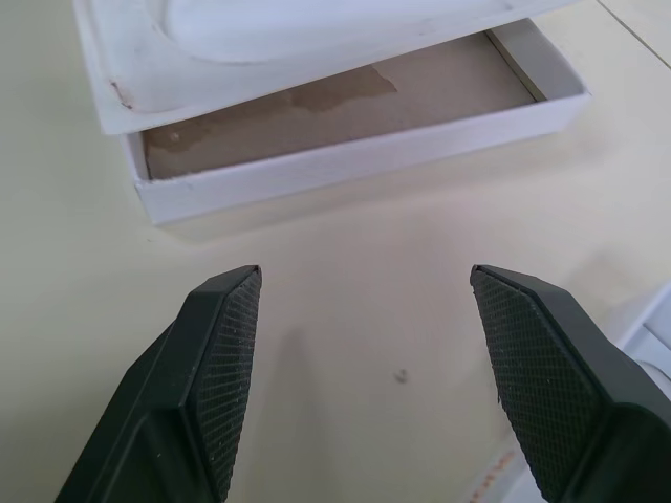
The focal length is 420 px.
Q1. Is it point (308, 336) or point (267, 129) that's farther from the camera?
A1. point (267, 129)

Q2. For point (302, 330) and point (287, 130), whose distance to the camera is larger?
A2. point (287, 130)

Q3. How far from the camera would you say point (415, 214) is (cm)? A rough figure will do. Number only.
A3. 16

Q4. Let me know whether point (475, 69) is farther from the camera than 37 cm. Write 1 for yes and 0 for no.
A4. 0

